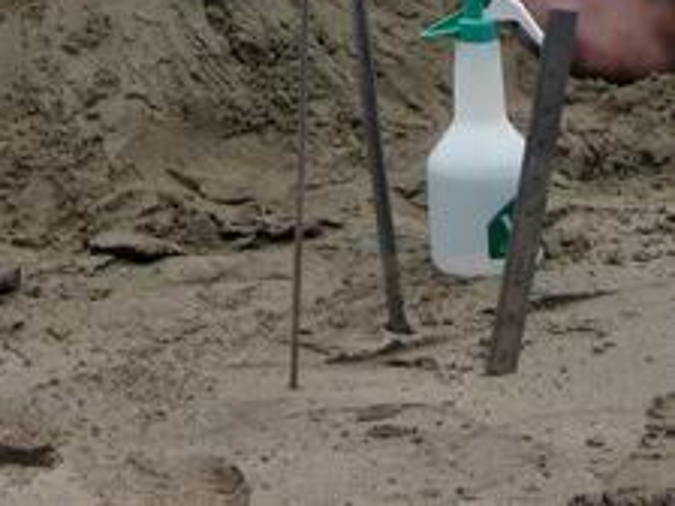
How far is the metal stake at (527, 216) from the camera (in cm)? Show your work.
Edges: (564, 10), (501, 375)
True size ≈ 36.3 cm
Size in pixels = √((564 - 501)² + (375 - 10)²) = 370 px
Focal length ≈ 5350 px
Depth = focal length · true size / size in pixels = 5350 · 36.3 / 370 = 524.9 cm
